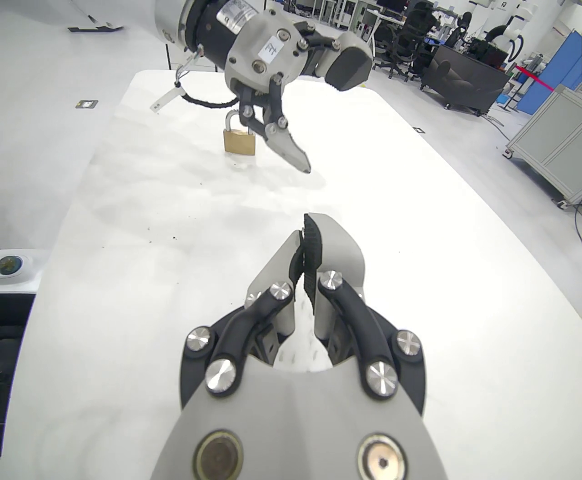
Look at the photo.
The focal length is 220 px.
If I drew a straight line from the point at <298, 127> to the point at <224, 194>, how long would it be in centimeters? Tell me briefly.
Roughly 22.3 cm in a straight line.
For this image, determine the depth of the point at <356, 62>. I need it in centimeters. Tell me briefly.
Estimated at 20.2 cm.
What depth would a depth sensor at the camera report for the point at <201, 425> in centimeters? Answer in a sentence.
That's 4.9 cm.
